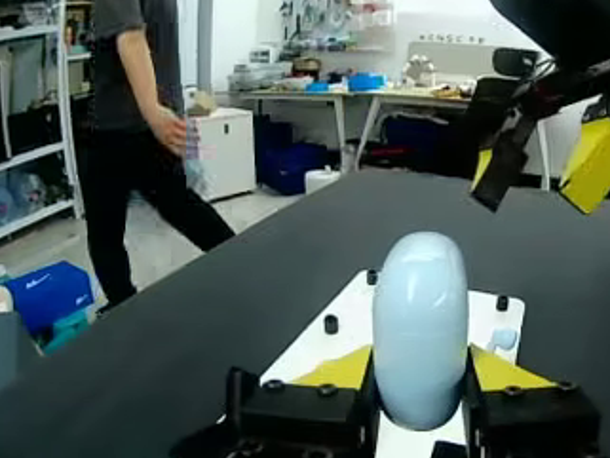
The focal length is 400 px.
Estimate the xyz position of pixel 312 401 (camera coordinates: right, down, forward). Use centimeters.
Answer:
(0.0, 3.7, 8.0)

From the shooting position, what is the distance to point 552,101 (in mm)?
218

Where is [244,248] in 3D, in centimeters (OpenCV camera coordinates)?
(-7.3, 2.3, 47.5)

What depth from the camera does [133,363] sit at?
0.963 ft

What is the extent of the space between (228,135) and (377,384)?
2.856 meters

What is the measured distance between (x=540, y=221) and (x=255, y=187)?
2712mm

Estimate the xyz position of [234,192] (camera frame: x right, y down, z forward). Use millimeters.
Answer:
(-534, -258, 2980)

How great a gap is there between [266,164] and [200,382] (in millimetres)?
2910

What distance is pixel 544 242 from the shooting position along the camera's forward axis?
0.423m

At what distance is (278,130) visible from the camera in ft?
11.062

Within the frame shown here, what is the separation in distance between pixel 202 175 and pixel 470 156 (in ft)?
5.511

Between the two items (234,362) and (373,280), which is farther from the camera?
(373,280)

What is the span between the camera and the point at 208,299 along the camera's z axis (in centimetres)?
37.8

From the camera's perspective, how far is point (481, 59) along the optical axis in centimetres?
257.1

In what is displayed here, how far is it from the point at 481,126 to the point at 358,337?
1.857m

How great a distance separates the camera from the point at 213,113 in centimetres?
280.6

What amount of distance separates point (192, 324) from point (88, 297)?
1.059 m

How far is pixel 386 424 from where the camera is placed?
0.712ft

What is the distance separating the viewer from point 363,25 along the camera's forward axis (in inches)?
119.38

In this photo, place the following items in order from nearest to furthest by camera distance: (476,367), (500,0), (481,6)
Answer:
(476,367) → (500,0) → (481,6)

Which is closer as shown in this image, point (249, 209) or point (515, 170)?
point (515, 170)

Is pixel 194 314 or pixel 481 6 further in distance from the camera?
pixel 481 6

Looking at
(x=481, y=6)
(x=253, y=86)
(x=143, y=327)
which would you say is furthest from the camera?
(x=253, y=86)
